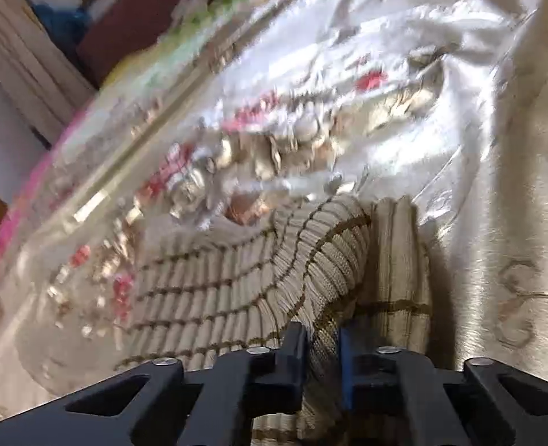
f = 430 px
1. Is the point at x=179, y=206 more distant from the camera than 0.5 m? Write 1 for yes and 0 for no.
0
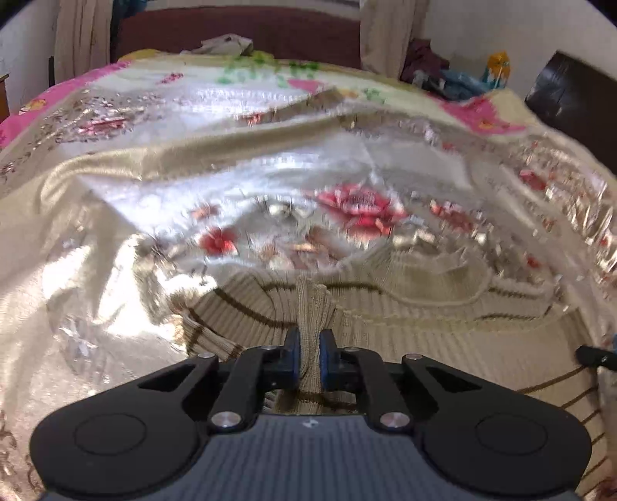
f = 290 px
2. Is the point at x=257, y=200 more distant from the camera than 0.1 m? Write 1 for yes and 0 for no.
1
